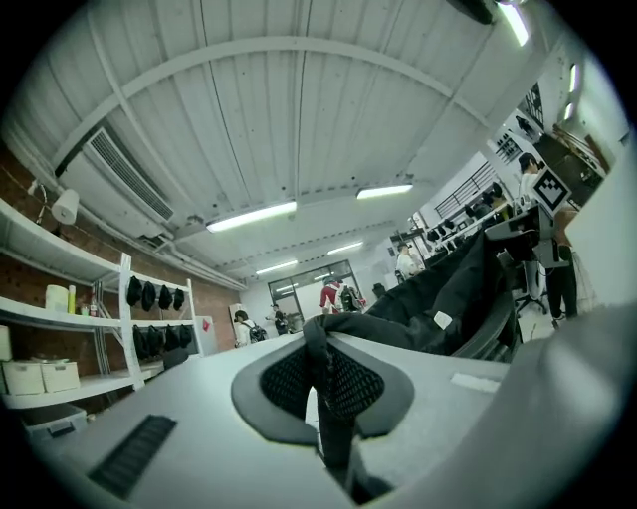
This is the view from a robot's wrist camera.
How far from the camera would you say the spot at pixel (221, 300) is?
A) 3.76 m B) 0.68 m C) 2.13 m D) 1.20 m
A)
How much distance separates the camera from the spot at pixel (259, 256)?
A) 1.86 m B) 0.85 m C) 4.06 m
C)
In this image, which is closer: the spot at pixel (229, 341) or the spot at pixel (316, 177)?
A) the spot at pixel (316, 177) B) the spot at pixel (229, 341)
A)
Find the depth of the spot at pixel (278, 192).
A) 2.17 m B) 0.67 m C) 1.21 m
A)
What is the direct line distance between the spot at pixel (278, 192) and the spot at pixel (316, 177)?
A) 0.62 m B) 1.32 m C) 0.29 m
A)
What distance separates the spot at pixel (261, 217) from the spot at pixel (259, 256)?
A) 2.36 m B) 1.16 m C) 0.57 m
A)
